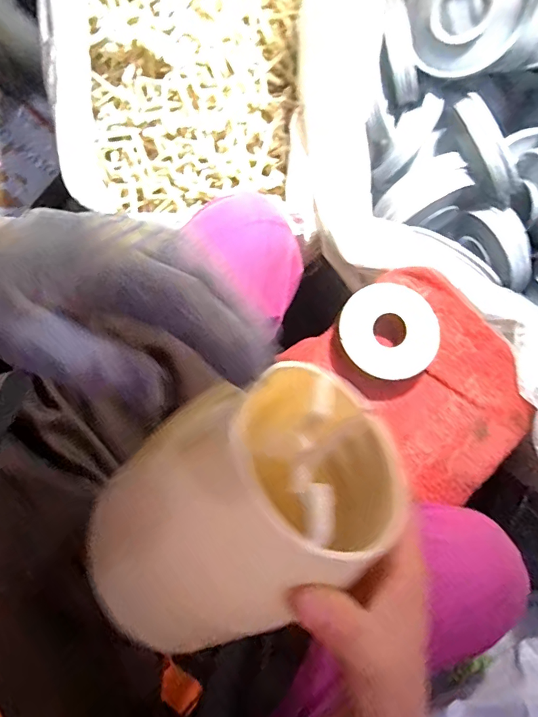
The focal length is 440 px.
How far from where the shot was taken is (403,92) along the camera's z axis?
0.58 metres

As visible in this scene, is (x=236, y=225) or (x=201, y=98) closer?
(x=236, y=225)

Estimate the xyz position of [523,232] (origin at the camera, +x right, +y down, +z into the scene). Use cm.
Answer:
(33.2, -16.7, 58.7)

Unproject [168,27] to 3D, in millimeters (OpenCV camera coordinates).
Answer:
(-120, -397, 495)

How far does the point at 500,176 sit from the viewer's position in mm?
547

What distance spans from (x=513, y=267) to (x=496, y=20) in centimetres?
29.1

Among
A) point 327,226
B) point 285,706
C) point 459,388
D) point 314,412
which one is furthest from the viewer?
point 327,226

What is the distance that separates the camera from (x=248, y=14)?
513 mm

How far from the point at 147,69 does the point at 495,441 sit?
58.3 centimetres

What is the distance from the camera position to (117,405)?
1.313ft

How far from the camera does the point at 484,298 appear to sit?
51.7 centimetres

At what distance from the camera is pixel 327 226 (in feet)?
1.74

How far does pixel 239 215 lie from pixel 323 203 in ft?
0.56

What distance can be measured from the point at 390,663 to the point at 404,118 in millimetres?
618

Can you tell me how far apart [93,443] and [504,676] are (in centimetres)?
48.3

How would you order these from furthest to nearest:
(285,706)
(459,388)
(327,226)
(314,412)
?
(327,226), (459,388), (285,706), (314,412)

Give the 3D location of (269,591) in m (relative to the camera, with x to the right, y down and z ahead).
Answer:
(0.000, 0.105, 0.207)

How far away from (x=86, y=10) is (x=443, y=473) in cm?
70.2

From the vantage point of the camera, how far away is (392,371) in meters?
0.45

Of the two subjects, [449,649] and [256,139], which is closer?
[449,649]

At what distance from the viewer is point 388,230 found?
1.820 feet

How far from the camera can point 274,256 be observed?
422mm
